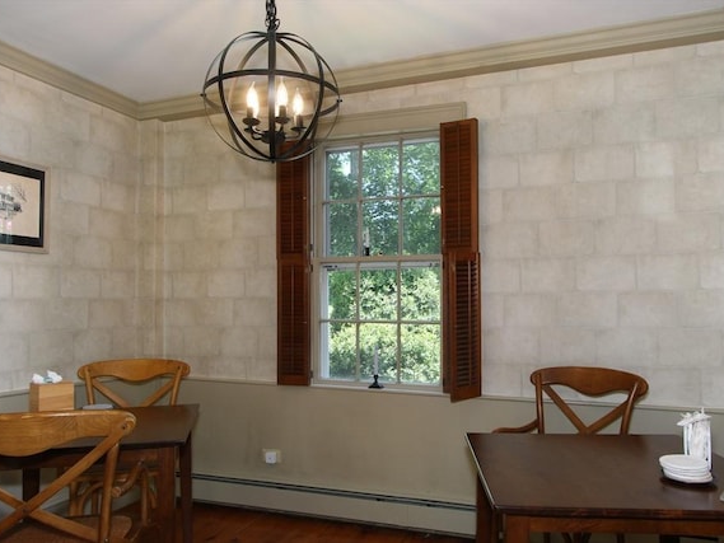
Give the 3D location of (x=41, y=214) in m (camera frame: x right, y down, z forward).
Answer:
(-1.88, -0.34, 3.31)

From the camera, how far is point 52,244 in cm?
339

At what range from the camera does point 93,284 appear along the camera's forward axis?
12.0 feet

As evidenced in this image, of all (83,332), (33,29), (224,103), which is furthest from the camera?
(83,332)

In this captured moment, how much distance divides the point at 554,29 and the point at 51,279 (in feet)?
10.4

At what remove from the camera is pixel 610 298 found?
3.01 metres

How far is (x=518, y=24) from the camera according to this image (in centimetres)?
289

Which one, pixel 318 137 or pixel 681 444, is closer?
pixel 681 444

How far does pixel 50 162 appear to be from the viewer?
3.39 meters

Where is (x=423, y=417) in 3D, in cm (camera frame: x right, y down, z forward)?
(36, 86, 331)

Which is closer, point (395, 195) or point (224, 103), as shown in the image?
point (224, 103)

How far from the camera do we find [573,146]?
3.10m

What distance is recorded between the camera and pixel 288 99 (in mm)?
2128

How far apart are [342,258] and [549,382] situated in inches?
57.7

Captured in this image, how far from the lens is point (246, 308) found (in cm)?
382

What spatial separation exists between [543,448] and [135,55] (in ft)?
9.68

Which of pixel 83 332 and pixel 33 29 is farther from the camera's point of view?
pixel 83 332

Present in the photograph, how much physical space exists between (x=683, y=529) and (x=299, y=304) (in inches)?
96.4

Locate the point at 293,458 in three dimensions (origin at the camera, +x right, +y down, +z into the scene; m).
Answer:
(-0.44, 1.19, 3.59)

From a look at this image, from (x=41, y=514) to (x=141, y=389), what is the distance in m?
2.04

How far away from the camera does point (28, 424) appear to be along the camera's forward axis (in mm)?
1765

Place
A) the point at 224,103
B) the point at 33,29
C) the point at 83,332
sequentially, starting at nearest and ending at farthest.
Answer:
the point at 224,103
the point at 33,29
the point at 83,332

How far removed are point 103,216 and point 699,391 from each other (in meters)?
3.67
